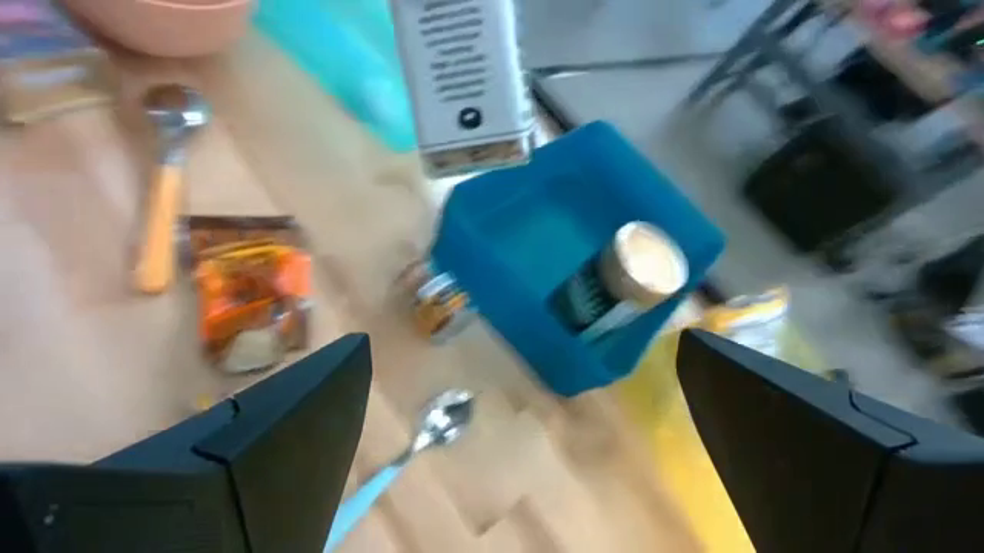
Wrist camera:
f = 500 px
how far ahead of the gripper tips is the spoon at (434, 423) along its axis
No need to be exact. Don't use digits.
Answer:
Eighteen centimetres
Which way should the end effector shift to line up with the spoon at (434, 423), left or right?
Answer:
Left
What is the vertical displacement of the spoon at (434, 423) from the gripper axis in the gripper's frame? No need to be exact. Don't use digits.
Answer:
Fifteen centimetres down
